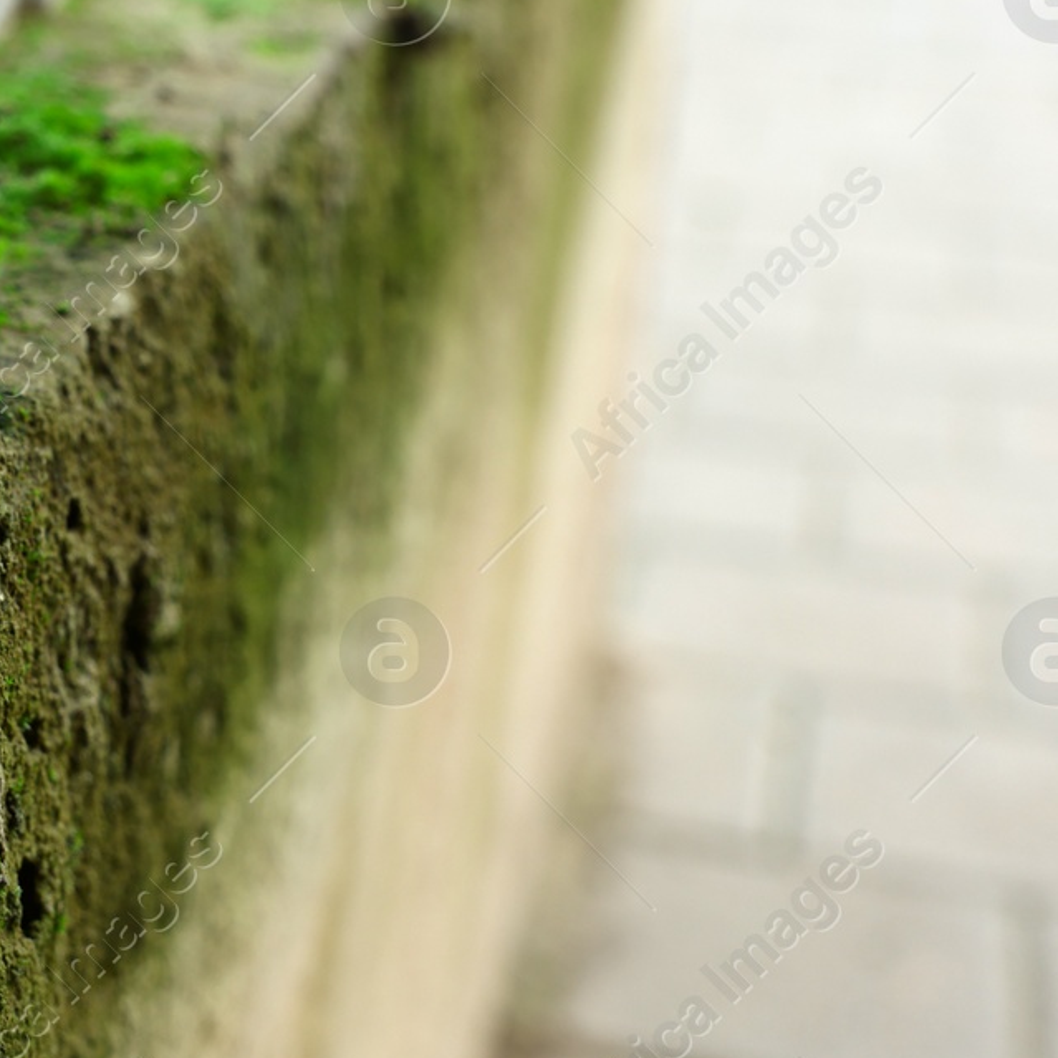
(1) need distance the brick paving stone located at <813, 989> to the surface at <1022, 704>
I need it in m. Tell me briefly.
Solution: From the brick paving stone located at <813, 989> to the surface at <1022, 704> it is 0.253 m.
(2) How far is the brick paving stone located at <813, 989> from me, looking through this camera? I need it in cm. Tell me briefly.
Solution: From the lens, the brick paving stone located at <813, 989> is about 157.7 cm away.
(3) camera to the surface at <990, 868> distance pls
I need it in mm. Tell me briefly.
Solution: In this image, the depth of the surface at <990, 868> is roughly 1638 mm.
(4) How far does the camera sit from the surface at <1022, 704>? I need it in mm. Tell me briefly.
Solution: Relative to the camera, the surface at <1022, 704> sits at a depth of 1752 mm.
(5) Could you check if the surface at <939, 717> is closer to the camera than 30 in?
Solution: No.
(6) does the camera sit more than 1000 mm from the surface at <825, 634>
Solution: Yes.
